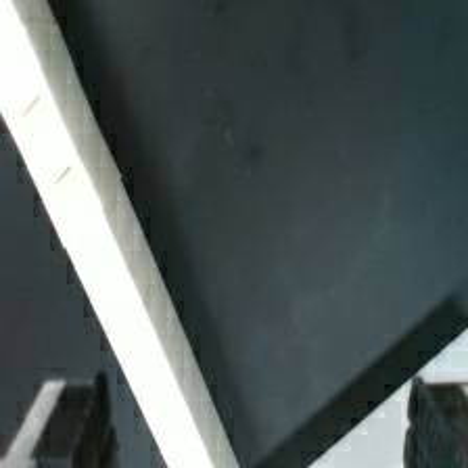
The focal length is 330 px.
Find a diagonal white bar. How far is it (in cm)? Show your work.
Location: (115, 251)
Opposite edges: (69, 254), (138, 225)
Size in pixels = sqrt((138 - 69)^2 + (254 - 225)^2) = 75 px
Actual size ≈ 3.5 cm
Distance = focal length * actual size / size in pixels = 330 * 3.5 / 75 = 15.4 cm
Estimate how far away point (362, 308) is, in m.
0.20
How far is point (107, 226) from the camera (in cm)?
15.1
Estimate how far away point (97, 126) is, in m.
0.17
